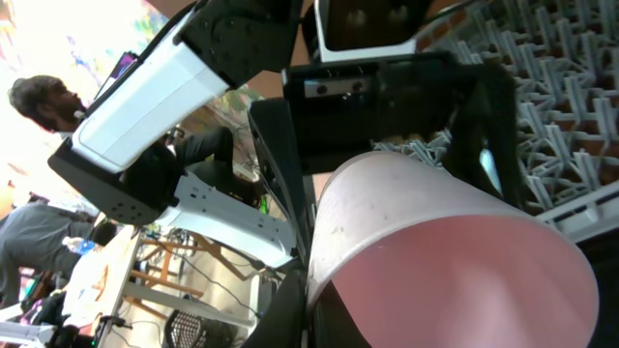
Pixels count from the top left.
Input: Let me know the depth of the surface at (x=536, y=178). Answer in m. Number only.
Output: 0.435
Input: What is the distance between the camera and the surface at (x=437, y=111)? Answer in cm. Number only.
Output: 18.5
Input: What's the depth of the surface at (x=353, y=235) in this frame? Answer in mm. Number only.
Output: 79
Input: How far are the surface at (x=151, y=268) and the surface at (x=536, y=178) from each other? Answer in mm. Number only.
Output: 2706
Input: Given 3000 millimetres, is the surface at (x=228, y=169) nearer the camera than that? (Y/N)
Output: Y
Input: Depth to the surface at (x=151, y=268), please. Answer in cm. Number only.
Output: 250.6
